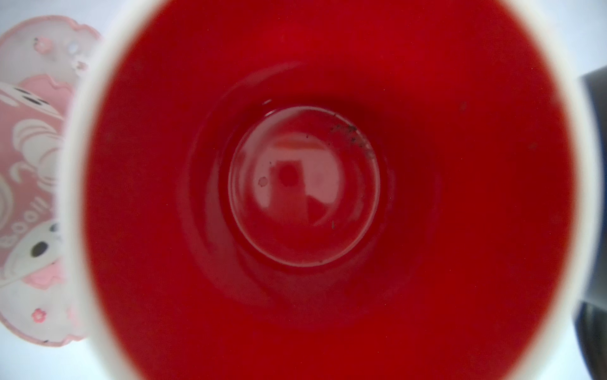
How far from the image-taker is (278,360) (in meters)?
0.06

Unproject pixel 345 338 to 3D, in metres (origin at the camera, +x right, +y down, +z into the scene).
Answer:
(0.014, 0.045, 0.067)

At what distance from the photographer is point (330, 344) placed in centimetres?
6.9

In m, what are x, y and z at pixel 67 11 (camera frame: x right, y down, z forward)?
(-0.117, -0.081, 0.107)

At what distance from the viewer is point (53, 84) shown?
0.11 m

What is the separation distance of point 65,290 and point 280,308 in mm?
120

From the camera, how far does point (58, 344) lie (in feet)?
0.37

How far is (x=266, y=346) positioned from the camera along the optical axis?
66mm

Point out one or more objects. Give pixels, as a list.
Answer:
- pink flower coaster (29, 165)

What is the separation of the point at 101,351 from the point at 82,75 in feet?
0.43

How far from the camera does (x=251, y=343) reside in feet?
0.20

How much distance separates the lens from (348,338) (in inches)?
2.60

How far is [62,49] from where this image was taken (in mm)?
107
